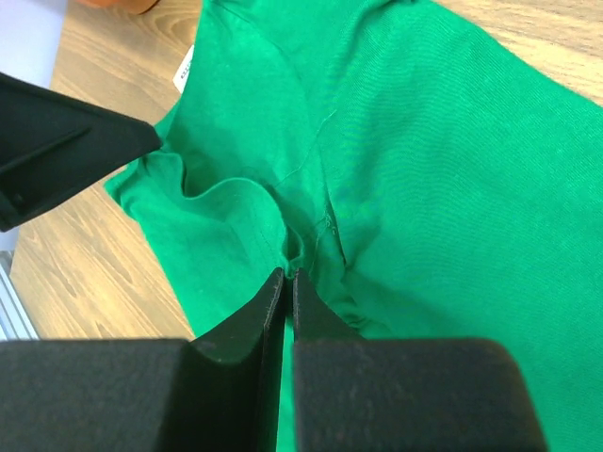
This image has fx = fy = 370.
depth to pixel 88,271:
14.8 inches.
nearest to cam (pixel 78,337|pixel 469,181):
Pixel 469,181.
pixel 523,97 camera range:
5.9 inches.
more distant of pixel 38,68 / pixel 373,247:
Pixel 38,68.
